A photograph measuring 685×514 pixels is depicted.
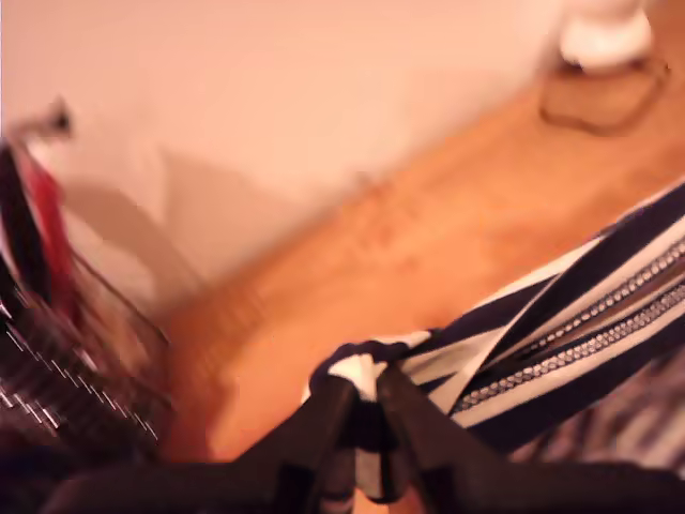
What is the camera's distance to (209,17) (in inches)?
15.70

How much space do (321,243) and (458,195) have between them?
0.151m

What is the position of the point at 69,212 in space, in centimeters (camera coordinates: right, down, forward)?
(-26.0, -4.9, 44.3)

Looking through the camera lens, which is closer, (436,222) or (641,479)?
(641,479)

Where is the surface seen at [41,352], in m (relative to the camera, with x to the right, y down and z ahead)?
(-0.218, 0.060, 0.338)

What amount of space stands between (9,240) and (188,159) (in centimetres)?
17.0

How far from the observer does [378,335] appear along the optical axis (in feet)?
1.333

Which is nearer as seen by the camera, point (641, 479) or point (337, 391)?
point (641, 479)

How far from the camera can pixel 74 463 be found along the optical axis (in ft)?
1.218

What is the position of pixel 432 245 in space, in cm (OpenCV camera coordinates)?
(7.3, -2.0, 45.1)

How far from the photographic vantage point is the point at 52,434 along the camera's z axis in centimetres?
35.5

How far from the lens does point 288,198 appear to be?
524mm

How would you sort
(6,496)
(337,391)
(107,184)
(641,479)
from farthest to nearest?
(107,184) → (6,496) → (337,391) → (641,479)

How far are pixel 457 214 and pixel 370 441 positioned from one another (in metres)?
0.378

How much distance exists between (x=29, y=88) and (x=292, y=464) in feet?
1.388

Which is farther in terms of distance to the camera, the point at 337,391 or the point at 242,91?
the point at 242,91

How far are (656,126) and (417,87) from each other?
227mm

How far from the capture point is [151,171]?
45.1 cm

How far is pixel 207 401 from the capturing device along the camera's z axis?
17.00 inches

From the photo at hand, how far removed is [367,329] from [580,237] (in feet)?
0.619

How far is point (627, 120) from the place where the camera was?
458mm

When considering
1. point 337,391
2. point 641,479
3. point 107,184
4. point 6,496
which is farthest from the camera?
point 107,184

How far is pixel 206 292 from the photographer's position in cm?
54.1
